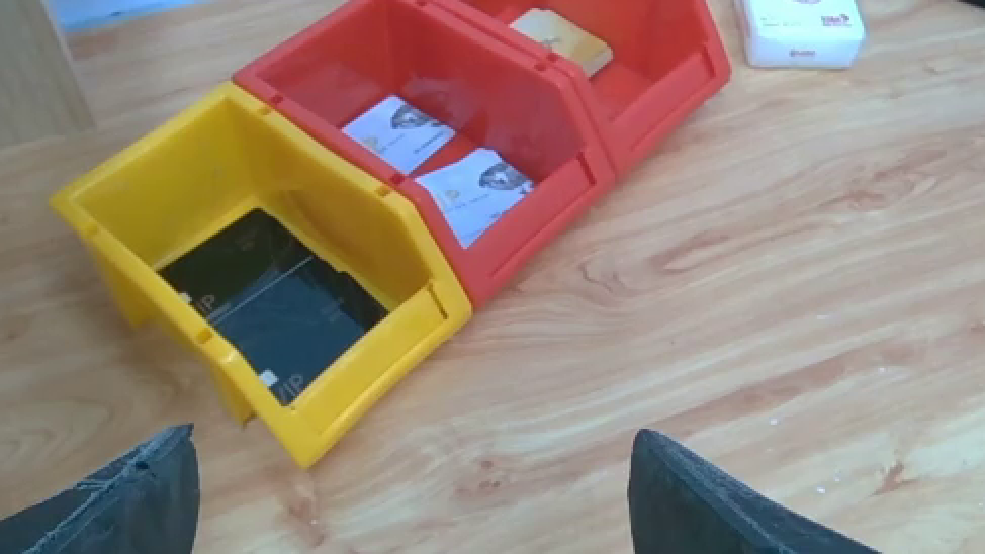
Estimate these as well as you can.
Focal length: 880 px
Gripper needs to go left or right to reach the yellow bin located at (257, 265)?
left

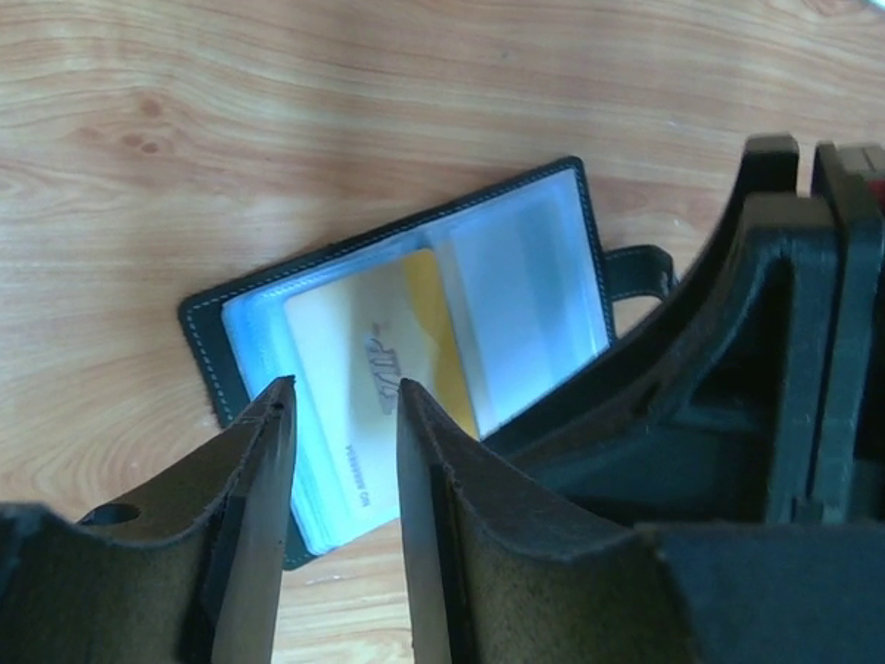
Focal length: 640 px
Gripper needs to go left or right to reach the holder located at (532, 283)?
right

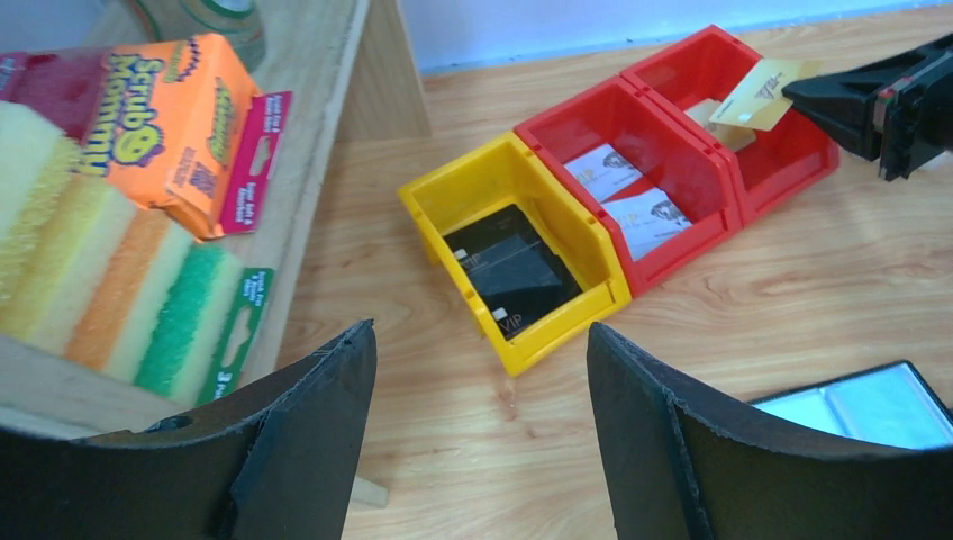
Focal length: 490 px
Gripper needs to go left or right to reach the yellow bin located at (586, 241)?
right

